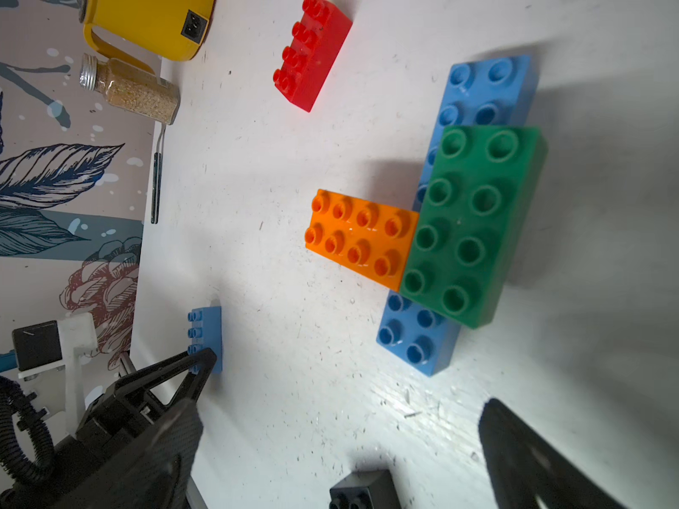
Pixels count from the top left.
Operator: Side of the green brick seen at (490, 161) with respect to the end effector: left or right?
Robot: Right
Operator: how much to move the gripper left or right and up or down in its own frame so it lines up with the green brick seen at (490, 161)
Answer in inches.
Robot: 2.0 in right and 2.8 in up
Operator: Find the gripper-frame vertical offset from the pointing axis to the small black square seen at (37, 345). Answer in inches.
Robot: 2.9 in down
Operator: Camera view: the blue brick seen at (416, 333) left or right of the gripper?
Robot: Right
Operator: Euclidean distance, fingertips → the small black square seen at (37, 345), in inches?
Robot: 10.6 in
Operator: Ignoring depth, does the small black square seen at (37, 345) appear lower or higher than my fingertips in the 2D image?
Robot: Higher
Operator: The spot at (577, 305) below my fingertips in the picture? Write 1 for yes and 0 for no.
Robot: 0
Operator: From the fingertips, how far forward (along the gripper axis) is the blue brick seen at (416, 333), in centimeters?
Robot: 3.8 cm
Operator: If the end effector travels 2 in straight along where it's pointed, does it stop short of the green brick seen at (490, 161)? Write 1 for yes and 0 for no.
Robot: 0
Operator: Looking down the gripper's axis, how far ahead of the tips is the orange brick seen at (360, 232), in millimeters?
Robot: 61 mm
